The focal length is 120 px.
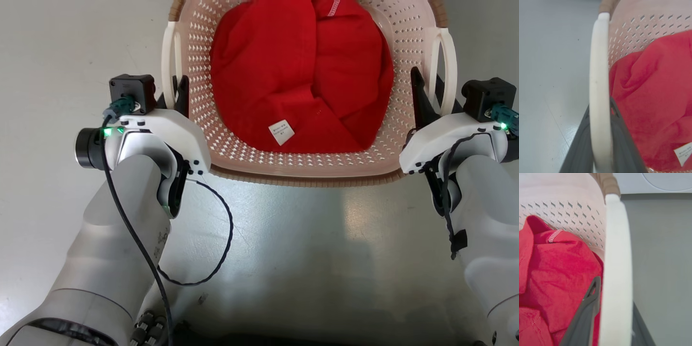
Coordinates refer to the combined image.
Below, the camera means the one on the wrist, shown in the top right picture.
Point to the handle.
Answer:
(598, 84)

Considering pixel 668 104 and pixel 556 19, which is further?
pixel 556 19

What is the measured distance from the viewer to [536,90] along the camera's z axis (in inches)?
9.64

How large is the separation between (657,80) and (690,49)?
0.076 metres

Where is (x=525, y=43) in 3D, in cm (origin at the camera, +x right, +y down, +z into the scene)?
(-17.5, -9.5, 25.6)

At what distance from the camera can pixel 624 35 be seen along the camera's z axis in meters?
0.176

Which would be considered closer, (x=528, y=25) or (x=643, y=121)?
(x=643, y=121)

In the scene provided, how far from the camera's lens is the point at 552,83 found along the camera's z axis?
0.818 feet

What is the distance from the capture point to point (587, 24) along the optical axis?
0.265 m

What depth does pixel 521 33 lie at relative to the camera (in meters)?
0.258

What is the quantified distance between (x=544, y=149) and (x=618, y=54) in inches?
9.26

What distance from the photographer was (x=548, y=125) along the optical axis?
0.237m

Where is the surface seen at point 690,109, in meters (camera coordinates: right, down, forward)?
(0.117, 0.032, 0.160)

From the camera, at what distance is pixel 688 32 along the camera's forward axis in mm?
184

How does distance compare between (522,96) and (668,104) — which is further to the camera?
(522,96)

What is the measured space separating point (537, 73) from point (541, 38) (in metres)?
0.077

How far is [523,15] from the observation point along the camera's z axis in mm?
263

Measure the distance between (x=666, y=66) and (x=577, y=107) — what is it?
0.589 feet
